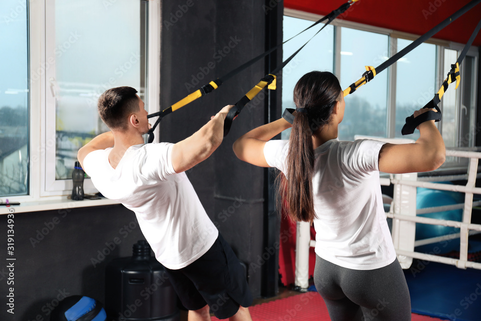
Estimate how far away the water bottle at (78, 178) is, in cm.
285.0
